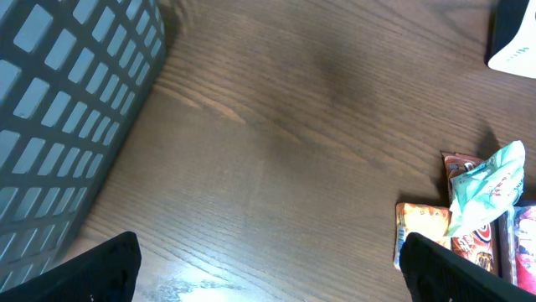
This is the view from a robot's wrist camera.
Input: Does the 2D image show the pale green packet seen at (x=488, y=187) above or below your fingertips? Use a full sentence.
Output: In the 2D image, the pale green packet seen at (x=488, y=187) is above the fingertips.
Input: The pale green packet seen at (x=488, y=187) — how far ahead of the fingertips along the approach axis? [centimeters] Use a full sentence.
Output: Looking down the gripper's axis, the fingertips are behind the pale green packet seen at (x=488, y=187) by 17.2 centimeters.
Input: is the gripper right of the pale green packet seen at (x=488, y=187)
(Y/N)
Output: N
